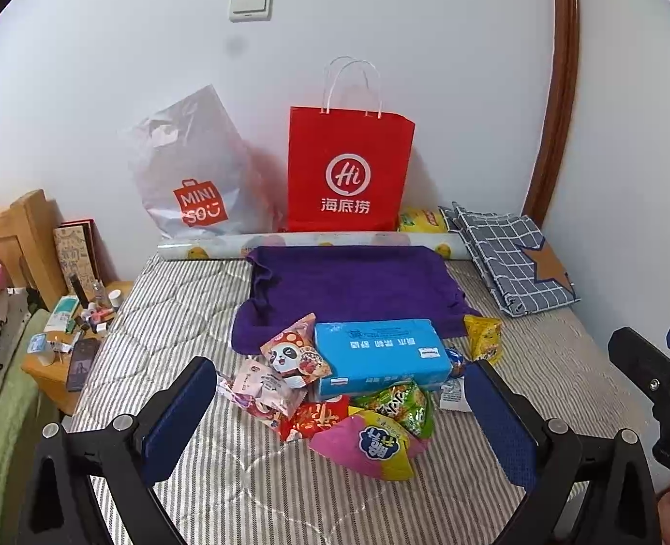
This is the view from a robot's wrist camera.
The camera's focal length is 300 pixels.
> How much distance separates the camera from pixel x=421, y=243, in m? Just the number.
0.586
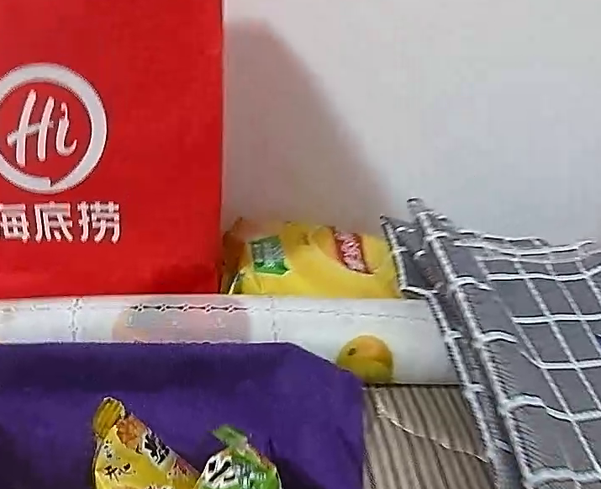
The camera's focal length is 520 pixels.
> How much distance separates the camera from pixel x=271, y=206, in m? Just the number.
0.471
